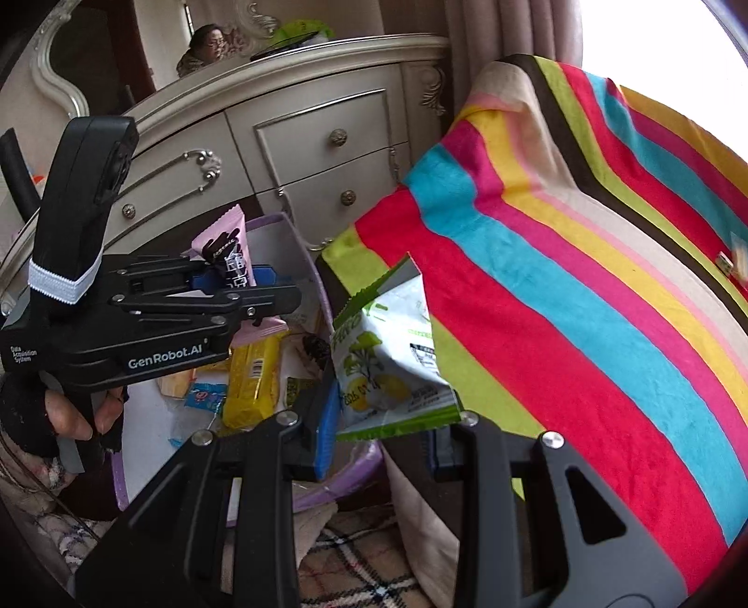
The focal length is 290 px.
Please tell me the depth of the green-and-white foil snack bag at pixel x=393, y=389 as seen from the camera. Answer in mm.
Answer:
In camera coordinates, the green-and-white foil snack bag at pixel x=393, y=389 has a depth of 88 mm.
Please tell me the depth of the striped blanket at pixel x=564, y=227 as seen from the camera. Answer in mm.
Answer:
In camera coordinates, the striped blanket at pixel x=564, y=227 has a depth of 267 mm.
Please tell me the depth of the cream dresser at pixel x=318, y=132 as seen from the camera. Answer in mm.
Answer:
In camera coordinates, the cream dresser at pixel x=318, y=132 has a depth of 376 mm.
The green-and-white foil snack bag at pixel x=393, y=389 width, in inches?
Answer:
The physical width of the green-and-white foil snack bag at pixel x=393, y=389 comes out to 1.4 in.
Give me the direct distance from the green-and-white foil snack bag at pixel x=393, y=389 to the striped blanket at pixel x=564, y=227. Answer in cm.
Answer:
The straight-line distance between the green-and-white foil snack bag at pixel x=393, y=389 and the striped blanket at pixel x=564, y=227 is 29.1 cm.
